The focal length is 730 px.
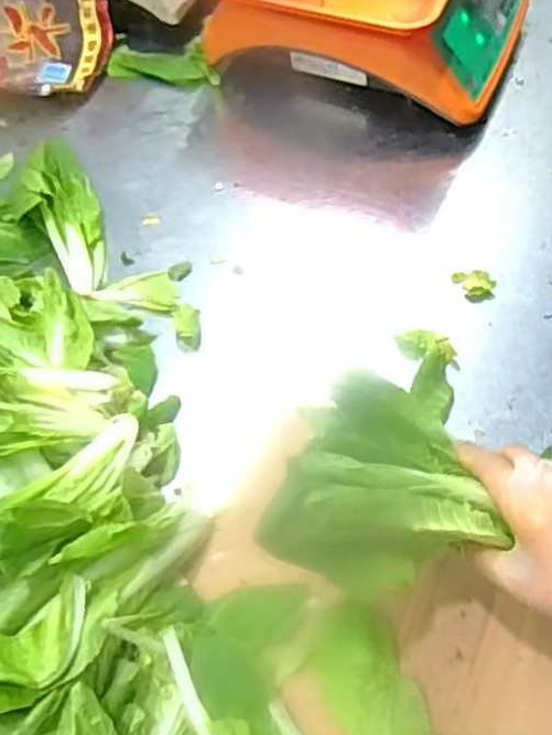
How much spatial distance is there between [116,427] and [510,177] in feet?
1.409

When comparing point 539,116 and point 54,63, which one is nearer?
point 539,116

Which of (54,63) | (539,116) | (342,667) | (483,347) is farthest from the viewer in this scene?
(54,63)

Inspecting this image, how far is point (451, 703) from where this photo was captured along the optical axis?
0.425 metres

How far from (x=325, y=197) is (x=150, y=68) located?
0.850 ft

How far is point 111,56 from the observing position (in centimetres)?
82.3

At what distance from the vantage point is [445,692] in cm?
42.9

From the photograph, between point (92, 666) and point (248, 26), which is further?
point (248, 26)

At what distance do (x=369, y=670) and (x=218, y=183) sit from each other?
1.529 feet

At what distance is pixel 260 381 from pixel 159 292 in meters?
0.119

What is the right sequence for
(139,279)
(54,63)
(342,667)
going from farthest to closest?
(54,63)
(139,279)
(342,667)

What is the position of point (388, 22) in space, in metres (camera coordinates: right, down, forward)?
(0.100, -0.295, 0.657)

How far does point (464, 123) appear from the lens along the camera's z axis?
70.3cm

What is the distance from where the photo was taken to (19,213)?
0.683 meters

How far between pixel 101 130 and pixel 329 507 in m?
0.566

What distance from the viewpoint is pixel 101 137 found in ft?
2.545

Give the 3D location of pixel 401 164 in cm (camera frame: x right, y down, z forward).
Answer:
(12.3, -19.2, 71.3)

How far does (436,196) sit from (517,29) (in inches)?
9.50

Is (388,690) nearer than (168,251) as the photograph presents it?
Yes

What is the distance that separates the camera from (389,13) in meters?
0.661

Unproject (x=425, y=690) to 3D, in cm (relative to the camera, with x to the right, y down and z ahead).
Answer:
(9.3, 20.2, 43.3)

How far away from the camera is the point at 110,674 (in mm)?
432

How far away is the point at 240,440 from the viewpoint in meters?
0.589
